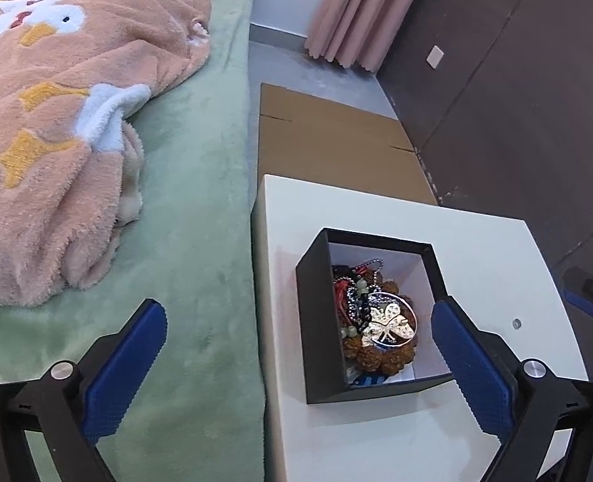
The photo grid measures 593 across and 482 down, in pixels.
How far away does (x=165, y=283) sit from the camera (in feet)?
0.792

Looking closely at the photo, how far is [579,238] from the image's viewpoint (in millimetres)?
628

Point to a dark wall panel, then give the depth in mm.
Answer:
(568,78), 628 mm

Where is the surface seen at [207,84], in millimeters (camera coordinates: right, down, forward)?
(-125, -216, 415)

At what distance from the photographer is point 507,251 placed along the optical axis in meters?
0.411

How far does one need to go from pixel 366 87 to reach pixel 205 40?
4.524 ft

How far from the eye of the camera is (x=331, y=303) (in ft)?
0.699

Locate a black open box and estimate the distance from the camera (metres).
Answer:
(316, 310), 0.231 metres

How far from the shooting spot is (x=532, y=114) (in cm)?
77.9

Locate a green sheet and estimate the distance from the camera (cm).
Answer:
(189,240), 27.1 cm

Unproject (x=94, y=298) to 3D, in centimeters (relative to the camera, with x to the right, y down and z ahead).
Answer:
(-14.8, 4.6, 21.2)

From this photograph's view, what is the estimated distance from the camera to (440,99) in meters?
1.206

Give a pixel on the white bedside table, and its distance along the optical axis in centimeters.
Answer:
(351, 456), 20.6 centimeters

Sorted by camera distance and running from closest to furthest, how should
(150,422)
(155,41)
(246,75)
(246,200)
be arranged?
1. (150,422)
2. (246,200)
3. (155,41)
4. (246,75)

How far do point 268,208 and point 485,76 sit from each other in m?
1.108

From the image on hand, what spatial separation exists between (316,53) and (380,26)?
0.375m

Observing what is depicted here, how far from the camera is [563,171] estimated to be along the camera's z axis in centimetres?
68.0

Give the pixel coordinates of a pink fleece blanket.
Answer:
(0, 159)

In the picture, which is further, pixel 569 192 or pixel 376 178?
pixel 376 178

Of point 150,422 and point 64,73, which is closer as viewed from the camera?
point 150,422

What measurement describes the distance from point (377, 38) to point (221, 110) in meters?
1.480

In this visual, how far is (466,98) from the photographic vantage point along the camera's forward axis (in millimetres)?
1058
